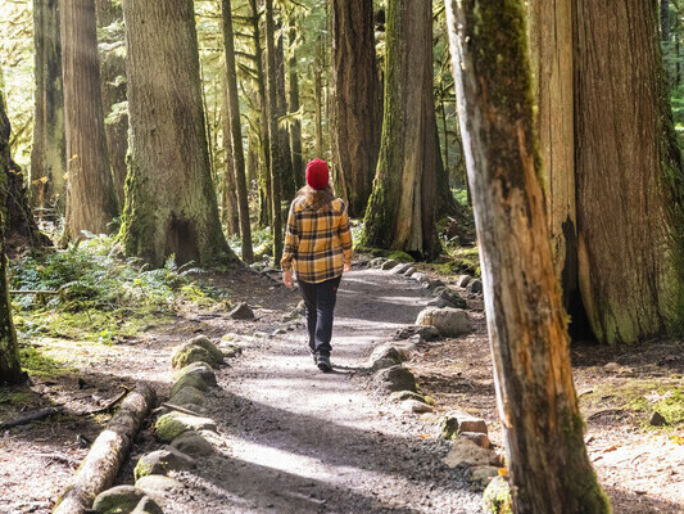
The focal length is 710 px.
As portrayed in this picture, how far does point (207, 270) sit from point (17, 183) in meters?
3.26

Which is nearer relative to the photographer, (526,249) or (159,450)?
(526,249)

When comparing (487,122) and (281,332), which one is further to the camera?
(281,332)

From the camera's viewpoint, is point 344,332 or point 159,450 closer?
point 159,450

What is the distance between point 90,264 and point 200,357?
4263 millimetres

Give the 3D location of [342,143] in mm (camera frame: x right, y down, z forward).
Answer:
(-4, -2958, 18484)

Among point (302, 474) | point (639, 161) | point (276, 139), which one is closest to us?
point (302, 474)

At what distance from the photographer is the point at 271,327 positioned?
31.3ft

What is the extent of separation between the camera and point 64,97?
1486cm

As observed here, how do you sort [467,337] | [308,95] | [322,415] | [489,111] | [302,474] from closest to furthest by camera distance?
1. [489,111]
2. [302,474]
3. [322,415]
4. [467,337]
5. [308,95]

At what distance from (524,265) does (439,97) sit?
2159 centimetres

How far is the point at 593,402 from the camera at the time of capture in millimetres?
5299

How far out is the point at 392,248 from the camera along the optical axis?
14.6 meters

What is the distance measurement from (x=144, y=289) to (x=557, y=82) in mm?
6433

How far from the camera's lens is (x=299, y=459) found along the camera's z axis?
467 cm

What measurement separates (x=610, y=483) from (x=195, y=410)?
303cm

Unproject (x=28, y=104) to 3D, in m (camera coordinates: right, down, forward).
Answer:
(-10.94, -5.32, 24.35)

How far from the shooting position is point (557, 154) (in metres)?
6.66

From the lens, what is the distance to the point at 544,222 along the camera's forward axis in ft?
9.49

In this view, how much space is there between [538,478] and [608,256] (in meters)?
4.08

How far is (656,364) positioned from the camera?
593 cm

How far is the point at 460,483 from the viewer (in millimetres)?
4097

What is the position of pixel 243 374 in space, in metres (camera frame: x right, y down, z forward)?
(-0.97, 1.15, 6.90)
